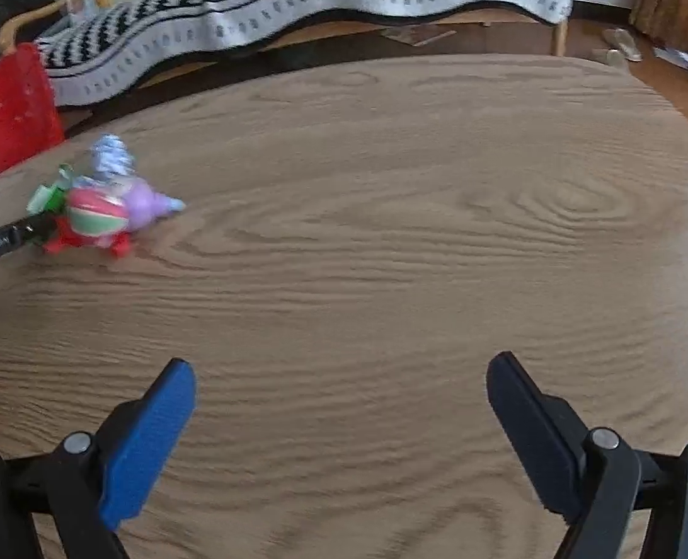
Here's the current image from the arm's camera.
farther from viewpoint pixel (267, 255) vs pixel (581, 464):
pixel (267, 255)
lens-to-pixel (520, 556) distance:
114 millimeters
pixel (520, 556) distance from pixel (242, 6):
950 millimeters
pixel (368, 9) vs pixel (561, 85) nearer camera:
pixel (561, 85)
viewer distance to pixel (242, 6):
673 millimeters
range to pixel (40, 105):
680 millimeters
